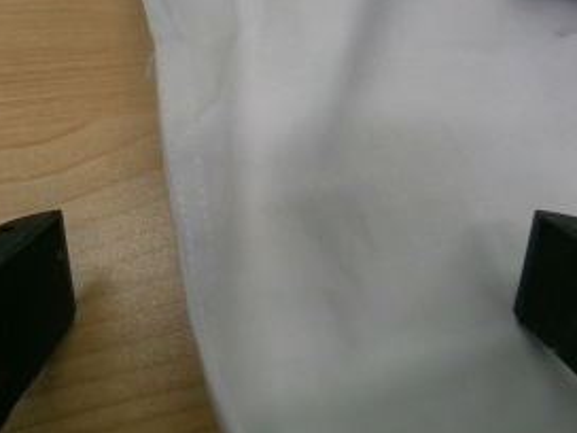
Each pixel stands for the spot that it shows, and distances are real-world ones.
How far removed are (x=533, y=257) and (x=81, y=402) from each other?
87mm

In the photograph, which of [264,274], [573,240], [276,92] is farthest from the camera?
[276,92]

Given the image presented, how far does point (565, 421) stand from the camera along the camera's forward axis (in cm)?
8.8

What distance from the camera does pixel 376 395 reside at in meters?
0.09

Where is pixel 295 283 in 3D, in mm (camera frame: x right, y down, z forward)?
(1, 14, 99)

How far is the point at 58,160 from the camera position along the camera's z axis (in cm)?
10.8

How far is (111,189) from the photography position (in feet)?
0.35

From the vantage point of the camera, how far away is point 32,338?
2.71 inches

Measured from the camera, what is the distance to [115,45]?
0.408 ft

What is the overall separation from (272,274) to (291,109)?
0.04 meters

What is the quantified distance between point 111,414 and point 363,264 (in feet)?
0.20

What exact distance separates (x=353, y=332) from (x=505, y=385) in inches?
1.21

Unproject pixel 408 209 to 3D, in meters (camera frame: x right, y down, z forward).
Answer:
(0.027, -0.002, 0.109)

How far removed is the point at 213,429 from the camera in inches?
3.41

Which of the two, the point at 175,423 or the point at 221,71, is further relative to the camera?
the point at 221,71

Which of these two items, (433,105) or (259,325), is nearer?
(259,325)

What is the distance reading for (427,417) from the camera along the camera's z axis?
0.09 m

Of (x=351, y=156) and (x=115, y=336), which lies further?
(x=351, y=156)

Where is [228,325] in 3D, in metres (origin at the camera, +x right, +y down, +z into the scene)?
(-0.012, 0.022, 0.093)

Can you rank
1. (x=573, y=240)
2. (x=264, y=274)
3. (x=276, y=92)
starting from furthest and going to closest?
(x=276, y=92)
(x=264, y=274)
(x=573, y=240)

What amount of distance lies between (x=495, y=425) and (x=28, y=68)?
138mm

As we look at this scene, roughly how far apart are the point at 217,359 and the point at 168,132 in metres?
0.05

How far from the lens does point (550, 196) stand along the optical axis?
0.11 m
